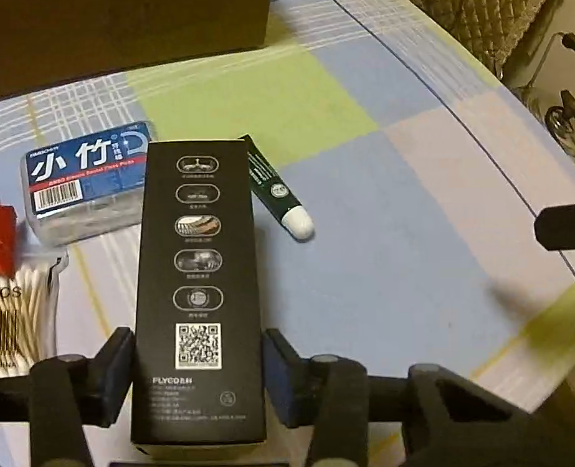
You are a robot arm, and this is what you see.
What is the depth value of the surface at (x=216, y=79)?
33.6 centimetres
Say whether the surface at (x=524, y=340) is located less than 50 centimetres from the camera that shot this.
yes
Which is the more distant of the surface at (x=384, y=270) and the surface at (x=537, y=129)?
the surface at (x=537, y=129)
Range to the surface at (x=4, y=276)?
20.6 centimetres
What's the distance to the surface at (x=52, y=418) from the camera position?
6.8 centimetres
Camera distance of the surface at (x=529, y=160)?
34.8 centimetres
